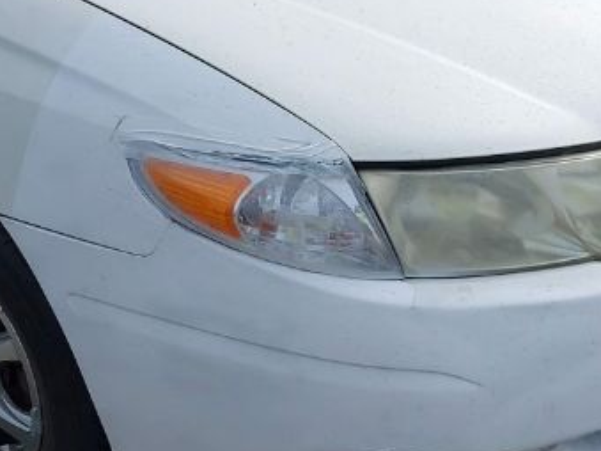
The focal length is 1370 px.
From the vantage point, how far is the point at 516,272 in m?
2.03

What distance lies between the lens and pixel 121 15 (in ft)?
7.14

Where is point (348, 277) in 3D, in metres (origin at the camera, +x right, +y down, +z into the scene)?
(0.07, 0.08, 1.99)

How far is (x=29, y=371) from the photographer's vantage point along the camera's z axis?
2376 mm

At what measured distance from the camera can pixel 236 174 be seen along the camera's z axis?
2.02 meters

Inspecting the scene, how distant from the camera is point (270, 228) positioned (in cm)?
202

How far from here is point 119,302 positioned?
2.13 m

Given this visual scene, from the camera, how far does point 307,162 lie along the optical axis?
2.01 m

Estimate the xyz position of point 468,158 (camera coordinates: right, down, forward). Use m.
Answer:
(0.25, -0.10, 2.03)

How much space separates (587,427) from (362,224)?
479mm

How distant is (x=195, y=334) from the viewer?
2.07 metres

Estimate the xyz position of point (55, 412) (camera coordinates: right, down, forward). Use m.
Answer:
(-0.42, 0.32, 2.36)

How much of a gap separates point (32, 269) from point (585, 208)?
89 cm

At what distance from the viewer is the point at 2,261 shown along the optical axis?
2.30 metres

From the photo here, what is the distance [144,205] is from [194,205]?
0.27 feet
